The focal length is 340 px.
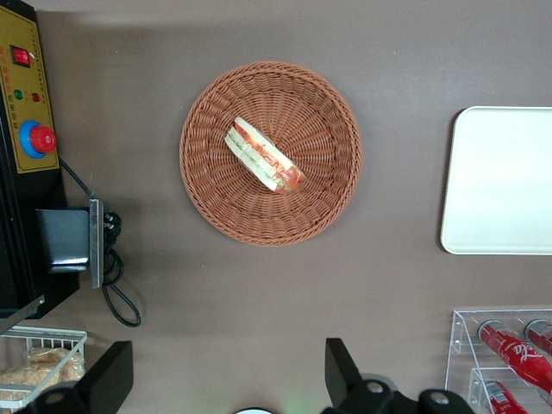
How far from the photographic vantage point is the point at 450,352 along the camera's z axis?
671 mm

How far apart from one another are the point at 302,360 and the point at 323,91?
513 millimetres

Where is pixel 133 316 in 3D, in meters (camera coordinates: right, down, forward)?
(-0.286, 0.206, 0.656)

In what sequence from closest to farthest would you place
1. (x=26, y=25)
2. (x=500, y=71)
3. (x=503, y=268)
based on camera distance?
(x=26, y=25), (x=500, y=71), (x=503, y=268)

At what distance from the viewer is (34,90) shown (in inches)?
20.48

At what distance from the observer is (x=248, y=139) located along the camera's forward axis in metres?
0.512

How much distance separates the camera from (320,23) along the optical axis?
54.4 centimetres

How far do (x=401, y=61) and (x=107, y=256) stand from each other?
623 millimetres

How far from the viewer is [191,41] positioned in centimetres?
55.0

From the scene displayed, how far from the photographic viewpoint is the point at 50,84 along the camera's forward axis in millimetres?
564

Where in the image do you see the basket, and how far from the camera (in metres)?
(323, 203), 0.576 metres

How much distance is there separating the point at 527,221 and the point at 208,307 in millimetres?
619

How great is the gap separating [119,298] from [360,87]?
0.595m

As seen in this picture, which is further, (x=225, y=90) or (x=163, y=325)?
(x=163, y=325)

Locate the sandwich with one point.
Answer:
(266, 155)

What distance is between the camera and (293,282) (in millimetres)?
640

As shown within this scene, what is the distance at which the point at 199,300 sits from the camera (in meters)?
0.648

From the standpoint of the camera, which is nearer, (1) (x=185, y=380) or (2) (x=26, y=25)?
(2) (x=26, y=25)

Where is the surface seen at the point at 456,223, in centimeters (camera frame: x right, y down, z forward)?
(32.8, 2.3, 61.3)
